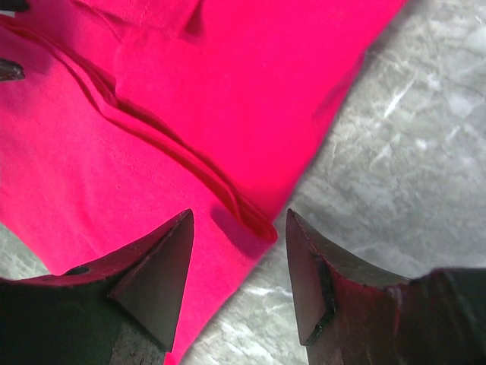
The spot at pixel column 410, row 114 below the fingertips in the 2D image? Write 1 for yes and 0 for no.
0
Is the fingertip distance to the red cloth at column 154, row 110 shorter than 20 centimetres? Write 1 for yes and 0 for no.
1
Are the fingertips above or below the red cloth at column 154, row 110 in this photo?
below
